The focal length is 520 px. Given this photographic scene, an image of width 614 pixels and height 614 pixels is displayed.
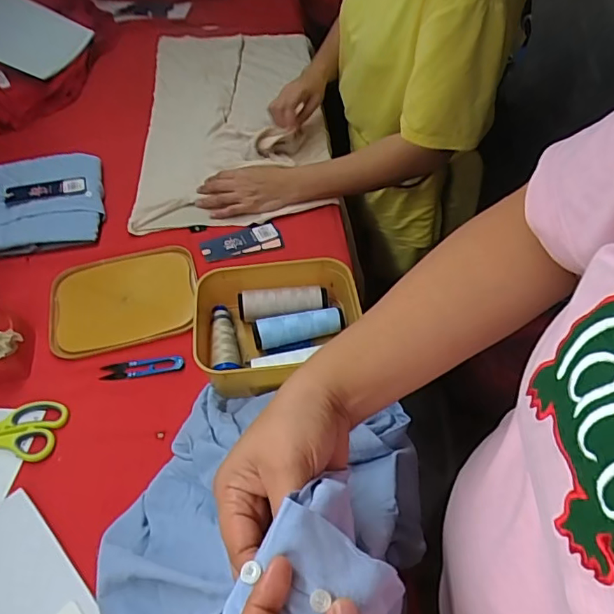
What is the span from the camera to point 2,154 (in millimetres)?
909

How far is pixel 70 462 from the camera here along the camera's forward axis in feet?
1.877

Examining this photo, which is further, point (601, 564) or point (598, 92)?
point (598, 92)

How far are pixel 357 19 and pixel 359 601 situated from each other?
0.831 m

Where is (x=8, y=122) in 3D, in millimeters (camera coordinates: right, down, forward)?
(-575, -354, 991)

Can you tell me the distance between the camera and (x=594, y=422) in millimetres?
214

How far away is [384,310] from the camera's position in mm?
377

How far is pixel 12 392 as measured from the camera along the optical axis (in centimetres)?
63.5

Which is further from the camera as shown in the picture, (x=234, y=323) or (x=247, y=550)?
(x=234, y=323)

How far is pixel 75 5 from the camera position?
3.610 feet

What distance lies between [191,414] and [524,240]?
1.309 feet

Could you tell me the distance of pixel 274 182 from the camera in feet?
2.691

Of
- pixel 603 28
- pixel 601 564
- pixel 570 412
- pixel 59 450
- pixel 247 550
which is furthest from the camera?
pixel 603 28

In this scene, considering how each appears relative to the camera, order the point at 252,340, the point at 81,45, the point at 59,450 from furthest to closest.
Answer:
the point at 81,45
the point at 252,340
the point at 59,450

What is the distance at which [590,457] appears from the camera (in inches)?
8.36

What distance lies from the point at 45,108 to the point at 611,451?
1.105 m

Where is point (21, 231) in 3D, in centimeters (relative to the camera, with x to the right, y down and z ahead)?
(-43.1, -11.5, 77.8)

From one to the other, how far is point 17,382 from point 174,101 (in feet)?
2.064

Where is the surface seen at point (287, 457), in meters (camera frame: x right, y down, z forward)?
(-0.012, 0.090, 0.310)

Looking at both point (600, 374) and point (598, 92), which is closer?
point (600, 374)

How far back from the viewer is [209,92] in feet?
3.397

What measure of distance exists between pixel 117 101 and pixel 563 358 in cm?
102.3

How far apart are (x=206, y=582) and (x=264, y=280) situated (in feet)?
1.193
